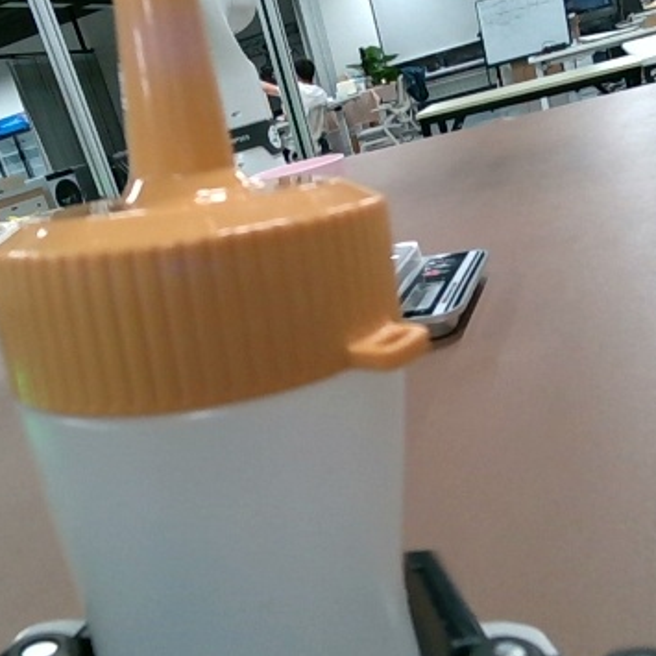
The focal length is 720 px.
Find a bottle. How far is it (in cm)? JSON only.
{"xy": [206, 339], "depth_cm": 8.0}
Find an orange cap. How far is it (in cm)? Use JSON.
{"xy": [209, 291], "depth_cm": 7.9}
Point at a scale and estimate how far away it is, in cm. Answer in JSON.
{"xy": [437, 283], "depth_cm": 51.9}
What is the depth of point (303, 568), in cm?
9.4
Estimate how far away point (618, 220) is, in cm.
61.9
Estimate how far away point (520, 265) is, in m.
0.571
